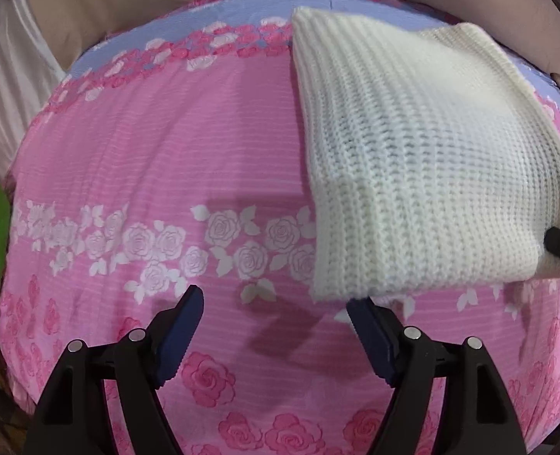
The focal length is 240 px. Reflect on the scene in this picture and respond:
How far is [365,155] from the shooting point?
96 millimetres

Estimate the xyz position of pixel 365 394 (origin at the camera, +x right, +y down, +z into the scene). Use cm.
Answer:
(5.3, 10.2, 11.2)

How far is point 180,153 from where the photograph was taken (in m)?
0.17

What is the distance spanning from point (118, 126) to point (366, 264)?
25.8cm

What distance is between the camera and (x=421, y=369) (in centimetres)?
5.2

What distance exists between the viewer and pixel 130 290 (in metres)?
0.14

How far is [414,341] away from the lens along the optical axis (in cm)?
6.4

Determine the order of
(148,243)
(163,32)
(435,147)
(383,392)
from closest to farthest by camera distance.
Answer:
(435,147) < (383,392) < (148,243) < (163,32)

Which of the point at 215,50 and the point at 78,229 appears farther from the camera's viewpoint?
the point at 215,50

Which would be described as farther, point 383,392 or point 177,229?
point 177,229

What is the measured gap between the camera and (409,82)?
0.10 m

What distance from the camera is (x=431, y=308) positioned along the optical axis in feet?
0.41

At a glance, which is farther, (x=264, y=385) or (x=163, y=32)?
(x=163, y=32)

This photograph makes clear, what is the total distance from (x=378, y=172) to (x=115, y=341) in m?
0.20

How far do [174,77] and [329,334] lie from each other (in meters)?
0.28

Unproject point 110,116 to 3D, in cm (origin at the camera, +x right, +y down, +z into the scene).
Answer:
(-19.4, -12.7, 20.1)

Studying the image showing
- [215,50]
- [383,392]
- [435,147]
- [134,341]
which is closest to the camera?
[134,341]

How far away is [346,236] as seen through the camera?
9.8 centimetres

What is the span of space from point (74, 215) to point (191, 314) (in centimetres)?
18.3

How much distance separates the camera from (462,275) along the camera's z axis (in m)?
0.09

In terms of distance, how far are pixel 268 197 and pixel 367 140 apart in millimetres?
76

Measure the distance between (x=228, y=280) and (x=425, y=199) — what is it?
11.6 cm

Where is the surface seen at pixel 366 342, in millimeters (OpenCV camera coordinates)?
(35, 47, 84)
